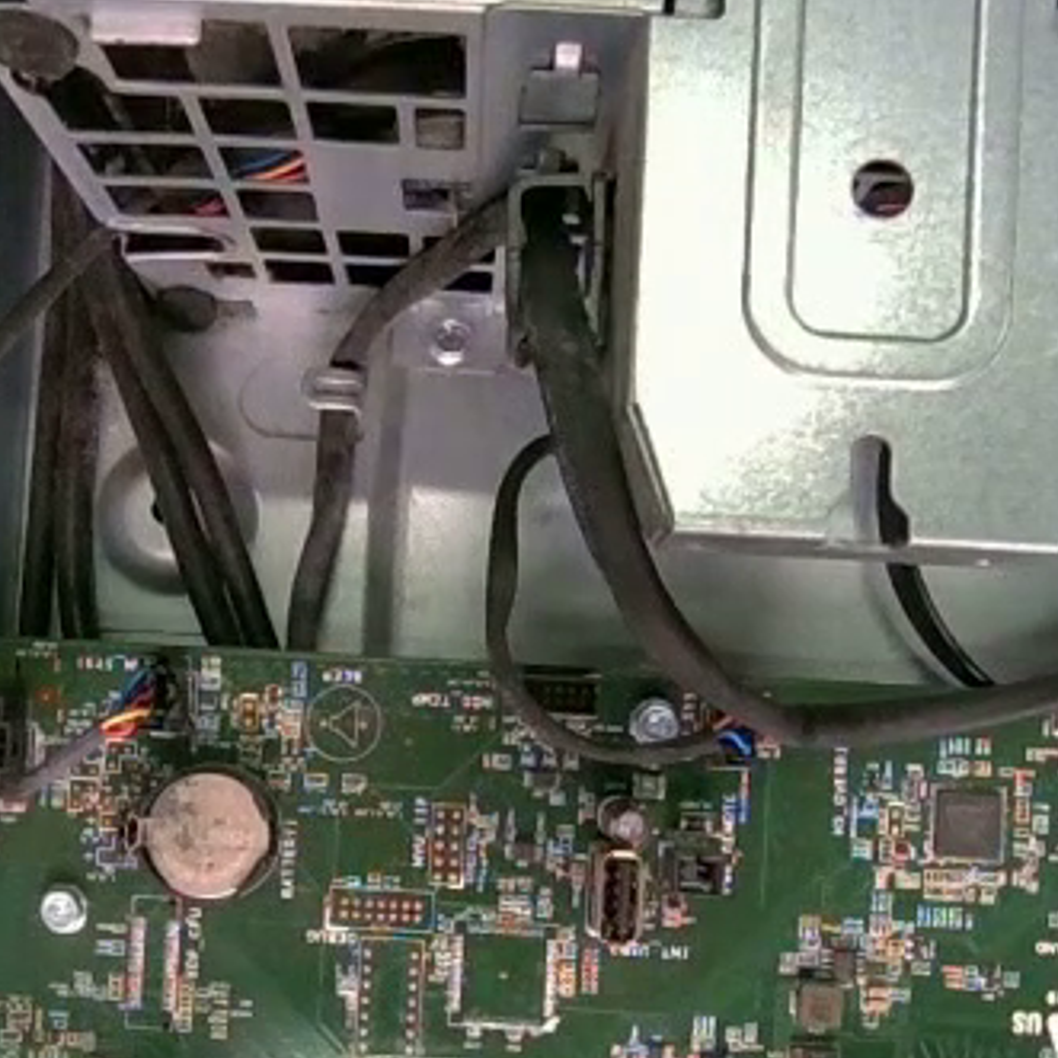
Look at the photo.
**Question:** How wide does the coin battery at x=206, y=832 measure in millimeters?
**Answer:** 22mm.

**Question:** Of the coin battery at x=206, y=832 and the metal drive cage at x=829, y=238, which lies nearer to the camera?
**Answer:** The metal drive cage.

**Question:** Let me check the distance from the coin battery at x=206, y=832 to the metal drive cage at x=829, y=238. Report lengths in millimeters.
**Answer:** 126mm.

